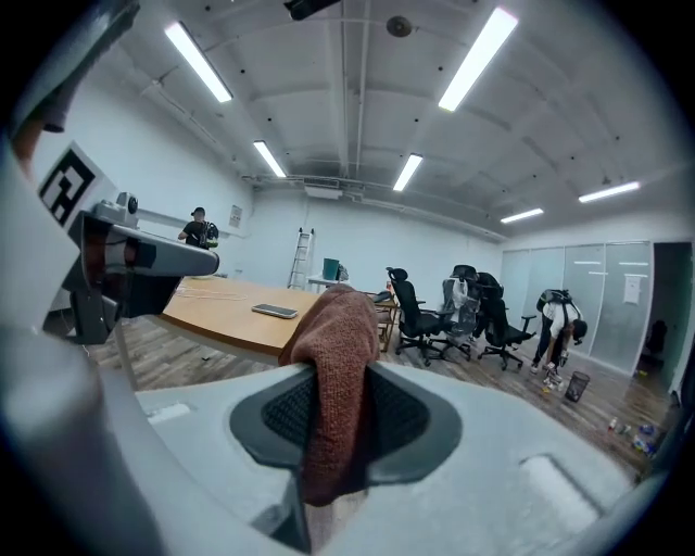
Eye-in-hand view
> Give me the depth of the surface at (389, 254).
[A] 2.20 meters
[B] 4.37 meters
B
> Please compute the straight-line distance between the surface at (350, 193) and the surface at (389, 254).
[A] 1.90 meters
[B] 0.97 meters
[C] 0.50 meters
A
> i need the depth for the surface at (266, 262)
[A] 2.52 meters
[B] 4.38 meters
[C] 1.45 meters
B
> From the camera, how far is the surface at (328, 163)?
[A] 1.68 meters
[B] 3.48 meters
B
